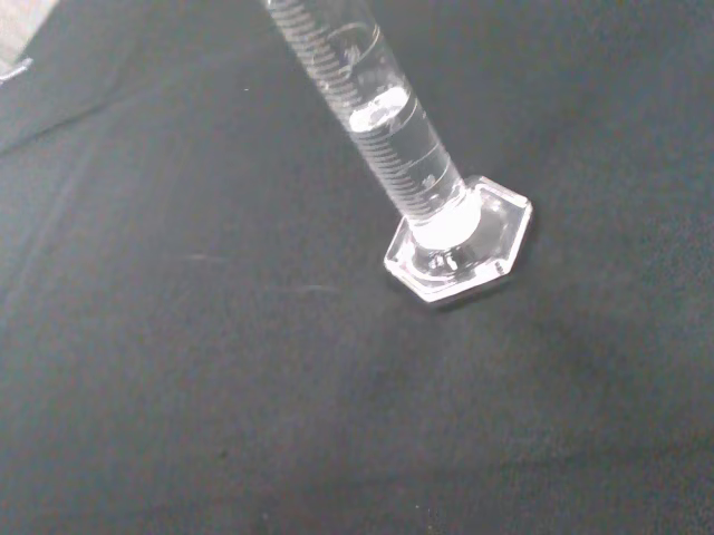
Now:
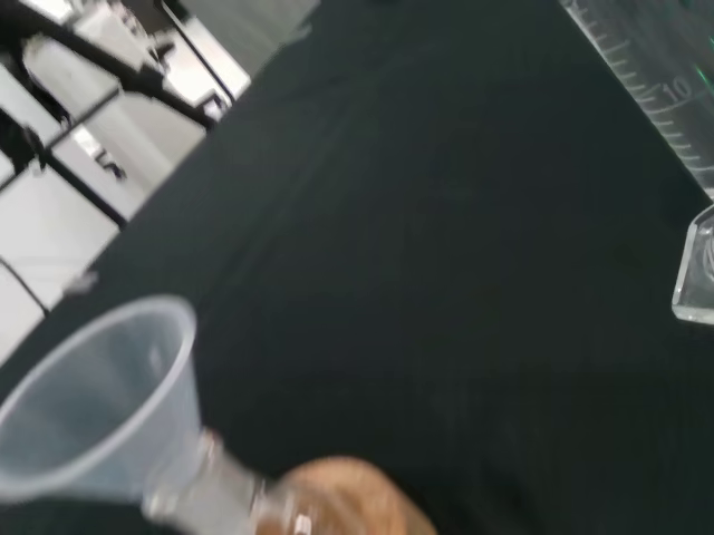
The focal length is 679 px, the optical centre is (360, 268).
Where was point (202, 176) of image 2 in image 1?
out of view
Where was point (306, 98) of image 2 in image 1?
[31, 153]
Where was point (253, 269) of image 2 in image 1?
out of view
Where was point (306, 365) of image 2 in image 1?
[50, 500]
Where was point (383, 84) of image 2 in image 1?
[114, 132]
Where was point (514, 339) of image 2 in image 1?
[271, 434]
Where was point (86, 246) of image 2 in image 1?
out of view
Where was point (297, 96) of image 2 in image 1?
[21, 151]
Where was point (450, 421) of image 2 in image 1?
out of view
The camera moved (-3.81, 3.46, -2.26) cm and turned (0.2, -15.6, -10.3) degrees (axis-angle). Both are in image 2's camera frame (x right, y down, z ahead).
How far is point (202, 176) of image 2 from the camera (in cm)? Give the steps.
In image 1: out of view, so can't triangulate
Depth by eye ≈ 65.4 cm
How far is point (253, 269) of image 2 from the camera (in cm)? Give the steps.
In image 1: out of view, so can't triangulate
Depth by eye ≈ 45.9 cm
